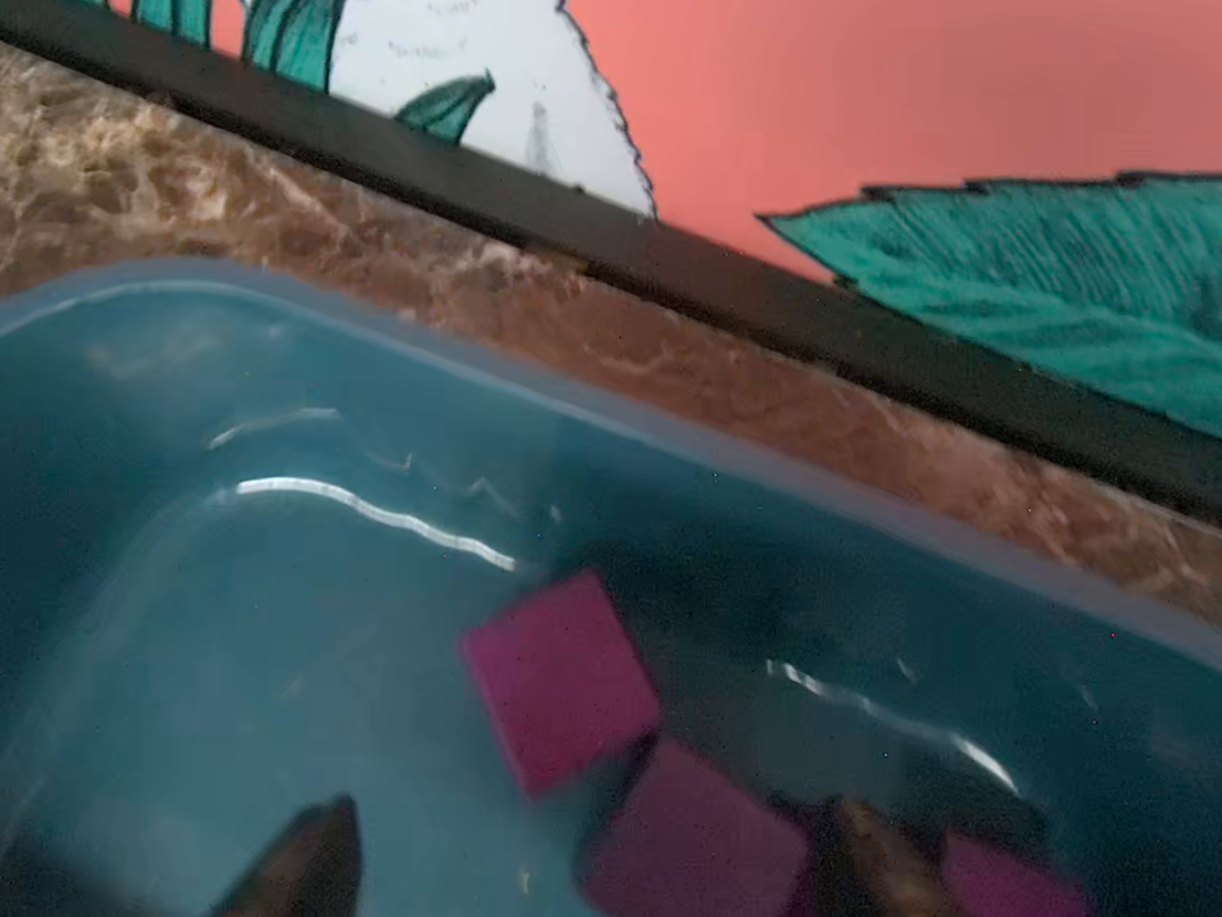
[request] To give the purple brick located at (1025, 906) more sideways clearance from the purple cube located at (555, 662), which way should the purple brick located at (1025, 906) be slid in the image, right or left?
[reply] right
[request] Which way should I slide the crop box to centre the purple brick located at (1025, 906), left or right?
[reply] right
